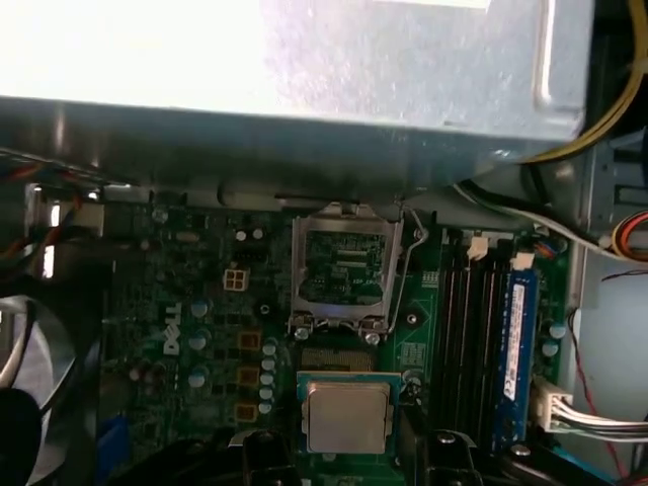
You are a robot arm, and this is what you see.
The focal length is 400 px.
### Estimate the camera's range to the cpu at pixel (346, 415). Answer in cm. Return JSON.
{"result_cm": 14.5}

### Given 9.6cm, is the spot at (297, 288) nearer the camera than that? Return JSON.
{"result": false}

### Need the farther of the spot at (157, 430) and the spot at (481, 158) from the camera. Return JSON.
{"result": "spot at (157, 430)"}

### camera to the spot at (296, 300) distance pls
Answer in cm. Return JSON.
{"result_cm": 20.1}

### The spot at (471, 113) from the cpu at pixel (346, 415), distance? Answer in cm. Return JSON.
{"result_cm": 11.7}

